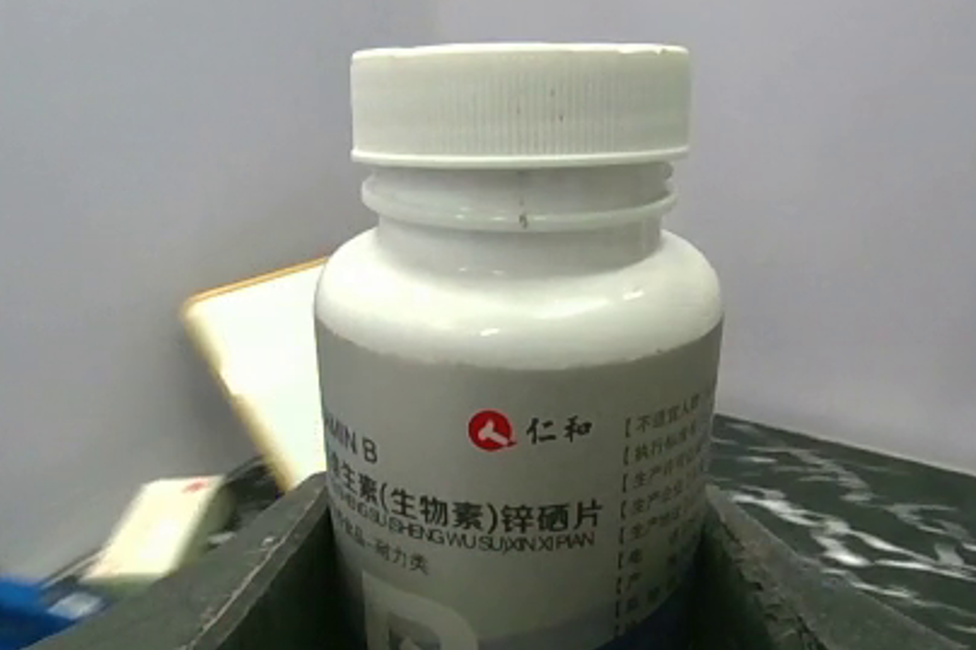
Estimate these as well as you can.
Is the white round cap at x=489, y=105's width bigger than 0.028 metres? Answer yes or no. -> no
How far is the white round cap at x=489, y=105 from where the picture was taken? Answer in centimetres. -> 9.2 centimetres
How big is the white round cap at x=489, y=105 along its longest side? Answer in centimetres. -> 3.6 centimetres
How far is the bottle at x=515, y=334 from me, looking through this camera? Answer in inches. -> 3.8 inches
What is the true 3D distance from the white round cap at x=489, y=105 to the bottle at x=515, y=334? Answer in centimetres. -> 2.2 centimetres
